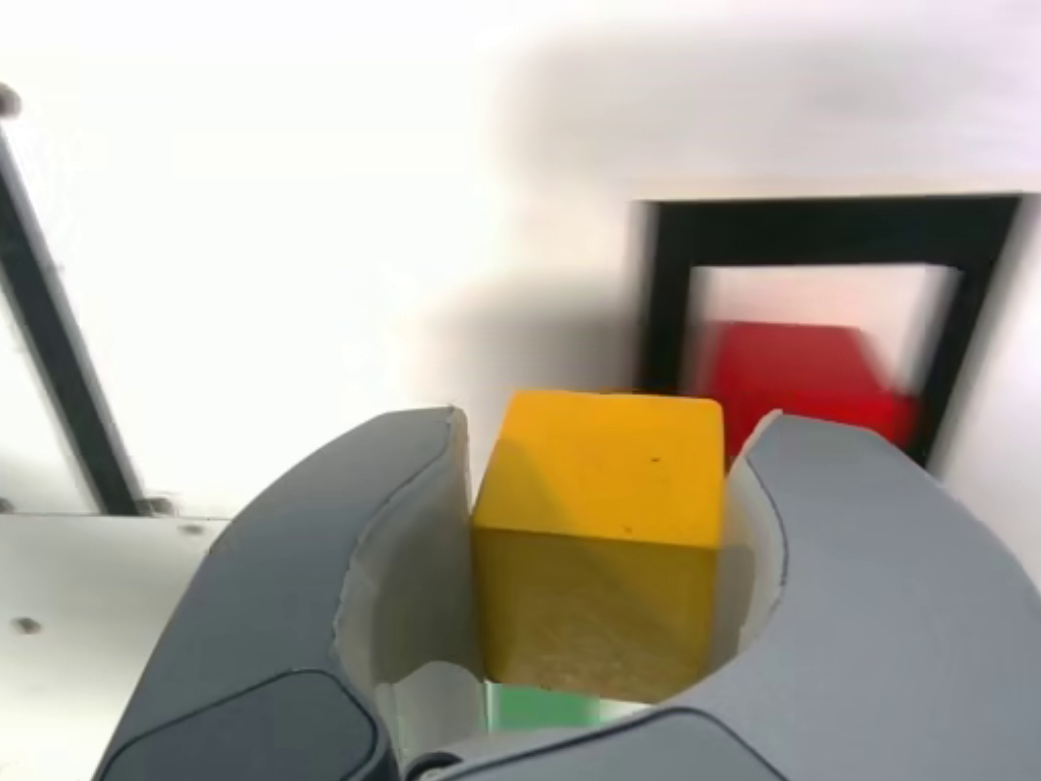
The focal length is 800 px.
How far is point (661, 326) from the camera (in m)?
0.225
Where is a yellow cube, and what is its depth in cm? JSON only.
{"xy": [598, 509], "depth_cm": 11.6}
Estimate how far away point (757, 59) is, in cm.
18.3
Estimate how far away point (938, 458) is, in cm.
24.2
